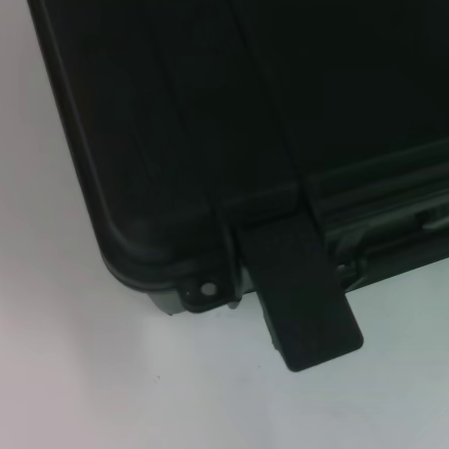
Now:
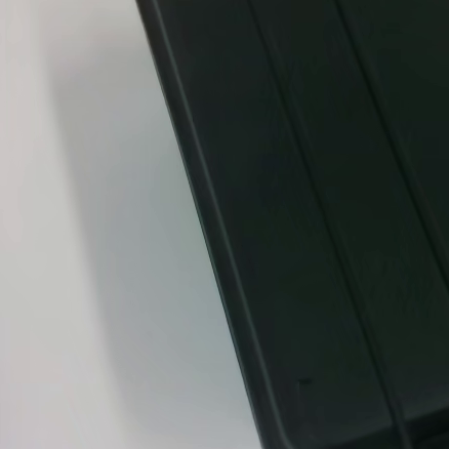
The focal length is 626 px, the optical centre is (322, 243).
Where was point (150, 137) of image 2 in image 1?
[20, 30]
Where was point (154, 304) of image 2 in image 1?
[23, 186]
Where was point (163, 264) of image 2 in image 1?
[32, 149]
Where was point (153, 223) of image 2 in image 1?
[22, 110]
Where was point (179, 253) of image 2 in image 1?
[49, 138]
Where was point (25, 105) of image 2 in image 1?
out of view
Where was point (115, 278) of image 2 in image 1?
out of view
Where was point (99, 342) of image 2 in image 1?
out of view
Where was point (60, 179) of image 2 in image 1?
out of view
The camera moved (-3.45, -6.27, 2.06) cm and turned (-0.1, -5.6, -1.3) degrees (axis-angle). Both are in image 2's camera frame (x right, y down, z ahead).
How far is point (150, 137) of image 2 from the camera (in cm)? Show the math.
Same point in image 1: (20, 30)
Lens distortion: small
Without the rotation = (20, 30) rotated by (0.1, 5.6, 1.3) degrees = (97, 32)
Shift in y = 32 - 137 = -105 px
Pixels from centre = 32 - 243 = -211 px
Depth = (focal length * move down - pixels from centre * move ahead) / shift = (626 * (-6.27) - (-211) * 2.06) / (-105) = (-3925.02 - (-434.66)) / (-105) = -3490.36 / (-105) = 33.2 cm
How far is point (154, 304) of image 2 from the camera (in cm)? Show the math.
Same point in image 1: (23, 186)
Lens distortion: small
Without the rotation = (23, 186) rotated by (0.1, 5.6, 1.3) degrees = (96, 181)
Shift in y = 181 - 304 = -123 px
Pixels from centre = 181 - 243 = -62 px
Depth = (focal length * move down - pixels from centre * move ahead) / shift = (626 * (-6.27) - (-62) * 2.06) / (-123) = (-3925.02 - (-127.72)) / (-123) = -3797.3 / (-123) = 30.9 cm
